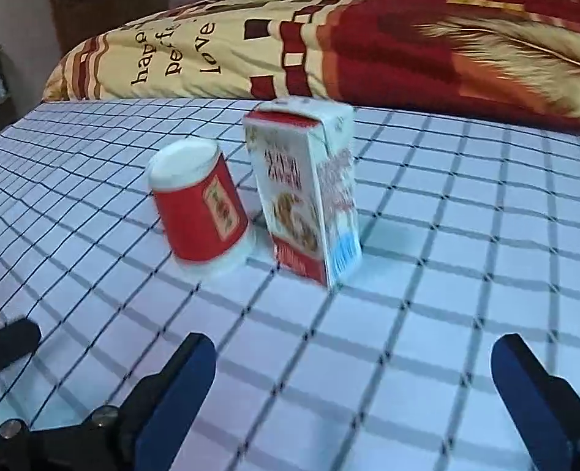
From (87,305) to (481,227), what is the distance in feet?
1.006

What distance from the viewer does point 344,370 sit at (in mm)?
190

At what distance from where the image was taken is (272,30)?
0.495m

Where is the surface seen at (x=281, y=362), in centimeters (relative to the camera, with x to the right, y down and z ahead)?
(-0.6, 7.0, 20.1)

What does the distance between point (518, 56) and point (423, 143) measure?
0.612 feet

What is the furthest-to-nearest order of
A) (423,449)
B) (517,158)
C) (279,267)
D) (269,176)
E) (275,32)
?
(275,32)
(517,158)
(279,267)
(269,176)
(423,449)

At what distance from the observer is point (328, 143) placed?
182mm

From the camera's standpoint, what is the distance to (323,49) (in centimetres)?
46.2

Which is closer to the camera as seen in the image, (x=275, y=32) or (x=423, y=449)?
(x=423, y=449)

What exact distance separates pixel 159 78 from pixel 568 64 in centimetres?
64.6

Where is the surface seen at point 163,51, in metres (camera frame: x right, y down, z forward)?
(-0.246, -0.336, 0.612)

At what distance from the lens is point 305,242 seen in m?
0.222

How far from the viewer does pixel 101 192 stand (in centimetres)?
39.0

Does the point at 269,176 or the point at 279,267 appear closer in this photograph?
the point at 269,176

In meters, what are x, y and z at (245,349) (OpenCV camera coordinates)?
(-0.027, 0.066, 0.212)

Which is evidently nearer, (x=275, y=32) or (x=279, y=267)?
(x=279, y=267)

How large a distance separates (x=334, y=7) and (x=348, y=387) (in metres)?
0.571

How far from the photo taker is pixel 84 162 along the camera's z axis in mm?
466

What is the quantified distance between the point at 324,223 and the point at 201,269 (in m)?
0.101

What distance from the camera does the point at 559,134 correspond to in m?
0.338

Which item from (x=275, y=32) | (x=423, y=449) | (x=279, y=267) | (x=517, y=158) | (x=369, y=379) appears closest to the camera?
(x=423, y=449)

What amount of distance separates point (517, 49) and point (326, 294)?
389 millimetres

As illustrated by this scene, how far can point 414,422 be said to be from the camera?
158mm
